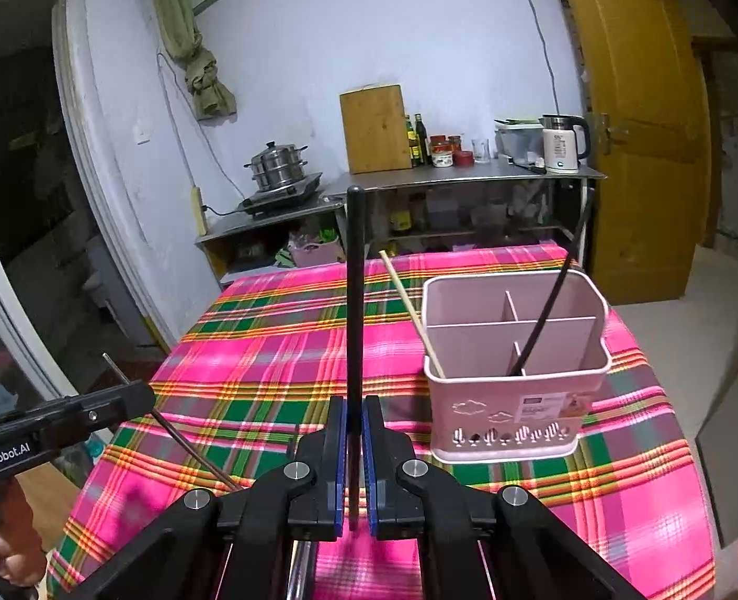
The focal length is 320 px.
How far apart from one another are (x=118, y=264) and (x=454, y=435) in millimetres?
1519

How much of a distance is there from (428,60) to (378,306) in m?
1.438

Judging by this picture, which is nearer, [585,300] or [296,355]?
[585,300]

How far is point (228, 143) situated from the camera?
1581mm

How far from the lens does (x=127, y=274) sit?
3.772 feet

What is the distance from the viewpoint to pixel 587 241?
4.271ft

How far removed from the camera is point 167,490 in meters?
0.274

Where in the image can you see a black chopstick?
(355, 299)

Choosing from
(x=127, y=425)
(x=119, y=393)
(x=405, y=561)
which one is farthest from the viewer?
(x=127, y=425)

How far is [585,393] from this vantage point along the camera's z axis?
0.199m

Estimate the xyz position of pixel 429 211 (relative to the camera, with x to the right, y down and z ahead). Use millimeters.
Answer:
(301, -440, 1548)

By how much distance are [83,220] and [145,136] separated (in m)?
1.671

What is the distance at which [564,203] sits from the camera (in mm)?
1363

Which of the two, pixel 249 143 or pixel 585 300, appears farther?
pixel 249 143

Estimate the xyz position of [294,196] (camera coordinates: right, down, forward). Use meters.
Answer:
(-0.303, -0.434, 1.272)

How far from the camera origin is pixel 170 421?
1.217 ft

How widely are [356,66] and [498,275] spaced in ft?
5.145

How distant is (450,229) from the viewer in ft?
5.133

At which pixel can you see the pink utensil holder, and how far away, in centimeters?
(514, 388), 20.7 centimeters

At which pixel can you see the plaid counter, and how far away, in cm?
(268,352), 47.1 cm
